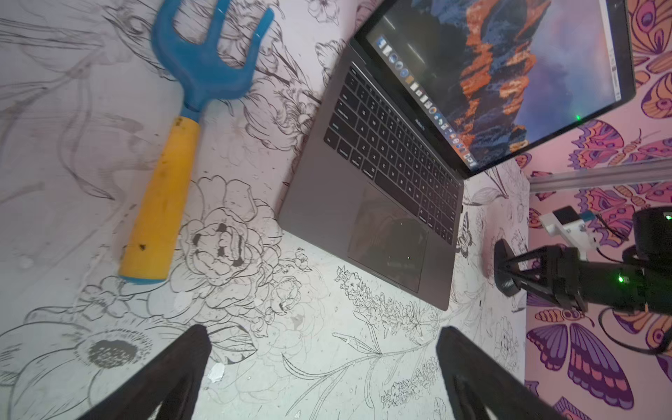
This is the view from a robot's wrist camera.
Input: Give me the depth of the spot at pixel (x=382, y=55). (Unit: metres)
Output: 0.277
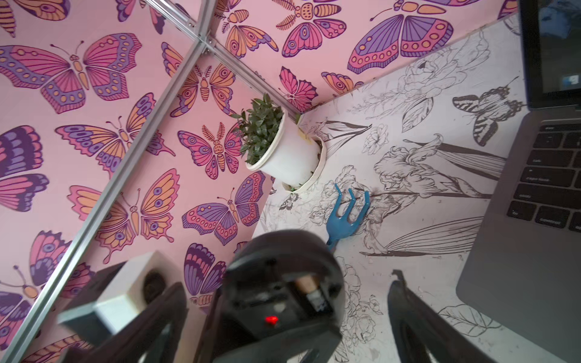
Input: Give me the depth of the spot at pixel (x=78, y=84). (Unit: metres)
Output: 0.506
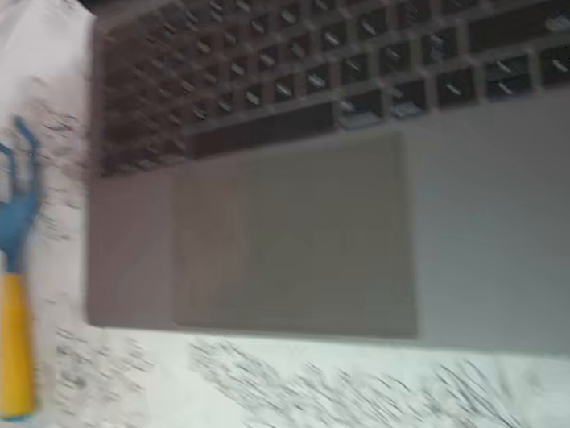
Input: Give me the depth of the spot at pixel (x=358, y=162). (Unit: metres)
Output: 0.267
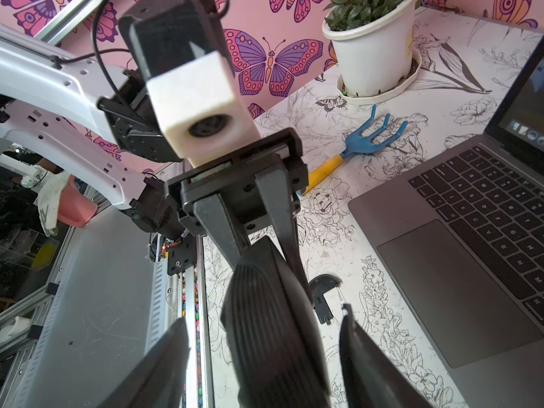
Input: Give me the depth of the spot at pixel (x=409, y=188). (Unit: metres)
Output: 0.352
